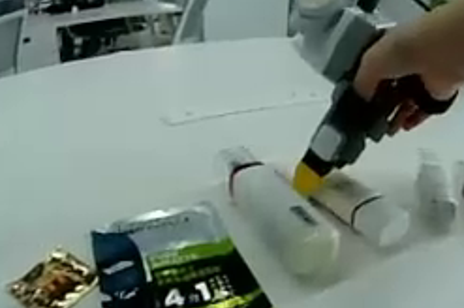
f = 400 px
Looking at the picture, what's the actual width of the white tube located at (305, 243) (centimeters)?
4.6 cm or so.
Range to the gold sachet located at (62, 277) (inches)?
Estimated at 11.7 in.
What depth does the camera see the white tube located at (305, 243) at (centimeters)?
Somewhere near 29.2 cm.
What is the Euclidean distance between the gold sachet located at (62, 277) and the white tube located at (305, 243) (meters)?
That's roughly 0.196 m.
